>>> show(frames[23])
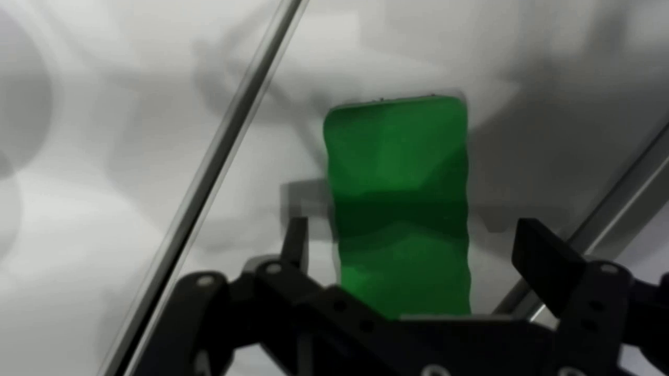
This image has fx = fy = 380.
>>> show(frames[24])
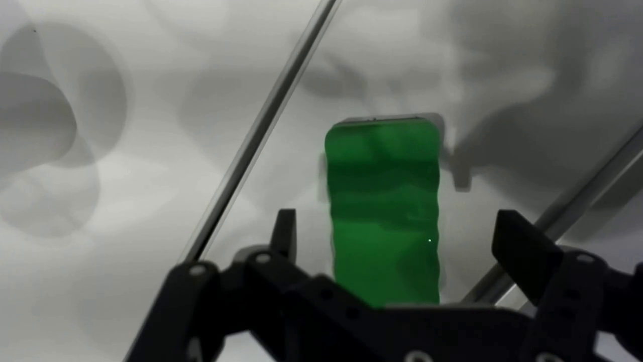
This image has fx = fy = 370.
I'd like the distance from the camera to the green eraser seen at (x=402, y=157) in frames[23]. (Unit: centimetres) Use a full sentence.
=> The depth of the green eraser seen at (x=402, y=157) in frames[23] is 15.7cm.
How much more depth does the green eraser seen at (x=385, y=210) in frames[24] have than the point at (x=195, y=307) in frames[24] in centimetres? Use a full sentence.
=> The distance from the camera to the green eraser seen at (x=385, y=210) in frames[24] minus the distance to the point at (x=195, y=307) in frames[24] comes out to 10.5cm.
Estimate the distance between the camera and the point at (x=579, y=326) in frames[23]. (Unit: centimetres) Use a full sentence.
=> The distance between the lens and the point at (x=579, y=326) in frames[23] is 8.4cm.
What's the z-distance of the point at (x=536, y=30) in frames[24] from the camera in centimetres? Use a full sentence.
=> From the lens, the point at (x=536, y=30) in frames[24] is about 17.8cm away.
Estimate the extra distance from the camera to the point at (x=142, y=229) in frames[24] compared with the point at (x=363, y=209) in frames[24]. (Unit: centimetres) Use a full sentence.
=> With the point at (x=363, y=209) in frames[24] set to zero depth, the point at (x=142, y=229) in frames[24] sits at 3.9cm.
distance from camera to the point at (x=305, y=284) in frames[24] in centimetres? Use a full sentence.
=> Judging by eye, the point at (x=305, y=284) in frames[24] is 9.5cm from the camera.
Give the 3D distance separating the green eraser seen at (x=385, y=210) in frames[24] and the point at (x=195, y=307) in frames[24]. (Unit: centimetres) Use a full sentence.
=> The distance from the green eraser seen at (x=385, y=210) in frames[24] to the point at (x=195, y=307) in frames[24] is 12.4cm.
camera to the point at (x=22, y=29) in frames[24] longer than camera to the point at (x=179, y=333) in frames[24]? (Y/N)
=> Y
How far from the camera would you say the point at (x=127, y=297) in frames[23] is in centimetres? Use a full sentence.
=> The point at (x=127, y=297) in frames[23] is at a depth of 19.6cm.
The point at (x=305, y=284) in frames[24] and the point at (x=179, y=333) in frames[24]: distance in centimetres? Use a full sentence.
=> Taking depth into account, the point at (x=305, y=284) in frames[24] and the point at (x=179, y=333) in frames[24] are 3.1cm apart.
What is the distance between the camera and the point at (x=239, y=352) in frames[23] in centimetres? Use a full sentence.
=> The camera sees the point at (x=239, y=352) in frames[23] at a depth of 20.3cm.
